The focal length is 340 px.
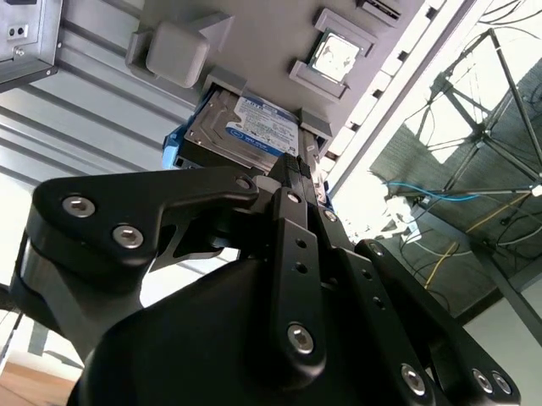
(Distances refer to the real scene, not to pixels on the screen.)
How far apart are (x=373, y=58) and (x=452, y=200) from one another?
1067 millimetres

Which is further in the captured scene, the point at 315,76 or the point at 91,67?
the point at 91,67

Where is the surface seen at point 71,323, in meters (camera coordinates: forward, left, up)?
(0.070, 0.042, -0.026)

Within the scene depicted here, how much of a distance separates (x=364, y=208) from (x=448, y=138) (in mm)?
408

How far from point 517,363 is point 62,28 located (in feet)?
6.005

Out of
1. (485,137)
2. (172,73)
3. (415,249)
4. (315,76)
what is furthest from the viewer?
(415,249)

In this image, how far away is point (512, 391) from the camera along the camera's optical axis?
0.265 ft

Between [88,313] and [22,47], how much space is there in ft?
1.090

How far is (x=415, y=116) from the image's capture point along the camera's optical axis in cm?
118.3

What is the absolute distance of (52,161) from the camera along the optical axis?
15.50 inches

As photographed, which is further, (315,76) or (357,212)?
(357,212)

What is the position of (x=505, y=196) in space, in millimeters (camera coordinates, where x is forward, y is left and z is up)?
(1304, -925, 18)

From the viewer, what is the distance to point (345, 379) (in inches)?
2.76

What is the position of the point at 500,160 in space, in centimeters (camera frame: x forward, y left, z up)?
(123.0, -85.7, 15.2)

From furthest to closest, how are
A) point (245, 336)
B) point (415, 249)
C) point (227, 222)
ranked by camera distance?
point (415, 249)
point (227, 222)
point (245, 336)

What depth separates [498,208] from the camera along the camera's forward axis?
1.331 m

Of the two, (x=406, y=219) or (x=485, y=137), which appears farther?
(x=406, y=219)

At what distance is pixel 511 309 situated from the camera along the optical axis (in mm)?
1499

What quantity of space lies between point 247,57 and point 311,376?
30.6cm

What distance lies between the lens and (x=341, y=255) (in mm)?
101

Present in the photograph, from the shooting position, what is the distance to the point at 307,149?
0.278 m

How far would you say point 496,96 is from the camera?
3.711 feet

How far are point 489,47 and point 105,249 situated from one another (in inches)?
52.30
